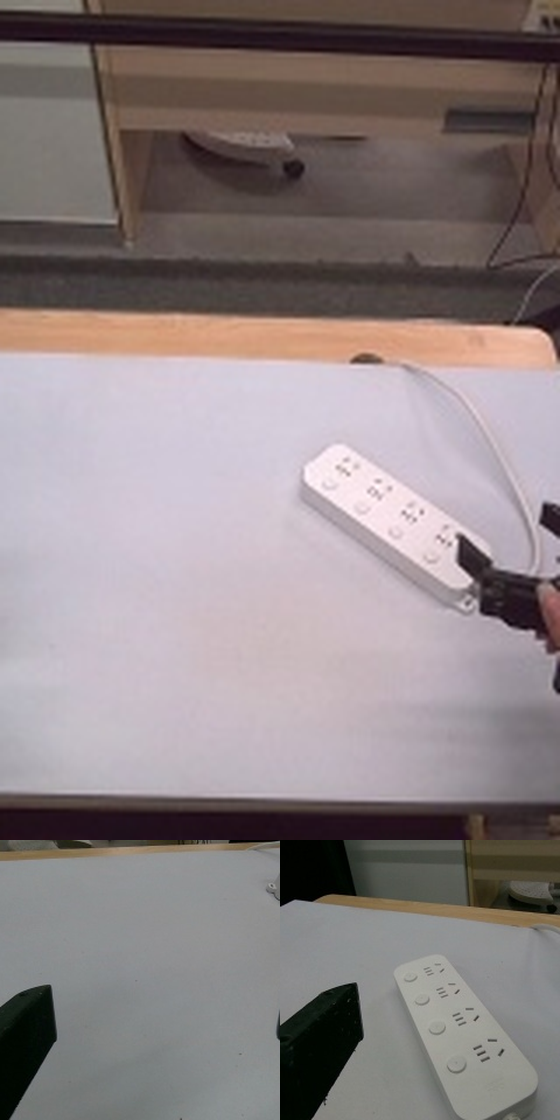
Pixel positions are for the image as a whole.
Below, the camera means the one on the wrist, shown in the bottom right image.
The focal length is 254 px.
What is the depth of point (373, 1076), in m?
0.23
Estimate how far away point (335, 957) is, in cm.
40.4
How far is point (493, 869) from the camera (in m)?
1.42
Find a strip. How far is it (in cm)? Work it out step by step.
Location: (462, 1033)
Edge pixels: (429, 1058), (497, 1024)
Apparent size = sqrt((497 - 429)^2 + (1058 - 1024)^2) = 76 px
Actual size: about 6.6 cm
Distance from the camera = focal length * actual size / apparent size = 254 * 6.6 / 76 = 22.1 cm
